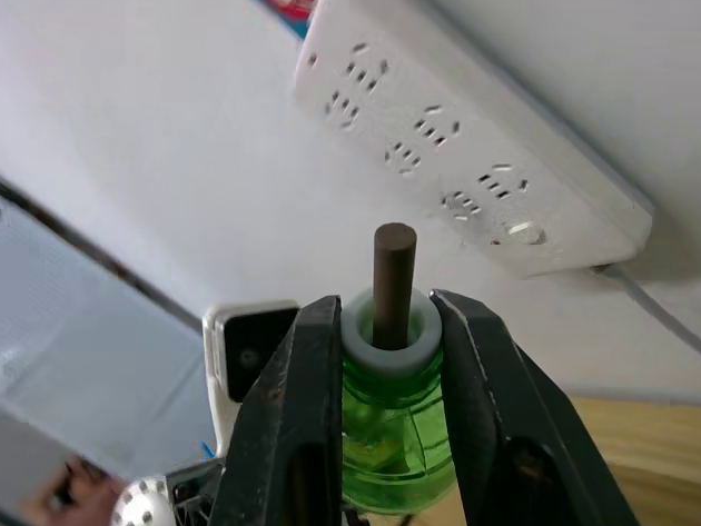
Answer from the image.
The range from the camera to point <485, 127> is 0.196 metres.
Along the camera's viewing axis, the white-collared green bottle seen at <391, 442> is 0.096 metres out.
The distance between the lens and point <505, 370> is 0.069 metres.
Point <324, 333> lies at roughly 0.081 metres from the camera.
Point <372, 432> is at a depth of 0.095 metres.
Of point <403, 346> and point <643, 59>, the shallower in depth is point <403, 346>.
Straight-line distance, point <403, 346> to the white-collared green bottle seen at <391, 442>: 0.023 metres.
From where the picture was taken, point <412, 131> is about 0.222 metres away.
